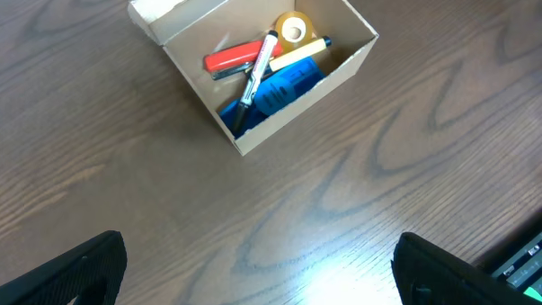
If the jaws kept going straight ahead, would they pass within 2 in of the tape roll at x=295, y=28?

no

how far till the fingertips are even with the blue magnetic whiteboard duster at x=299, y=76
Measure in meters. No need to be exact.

The blue magnetic whiteboard duster at x=299, y=76: 0.31 m.

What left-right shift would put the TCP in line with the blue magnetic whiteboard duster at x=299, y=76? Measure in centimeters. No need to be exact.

Roughly 6 cm to the right for the blue magnetic whiteboard duster at x=299, y=76.

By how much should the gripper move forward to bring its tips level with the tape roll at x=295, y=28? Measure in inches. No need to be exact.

I'd say 14 in.

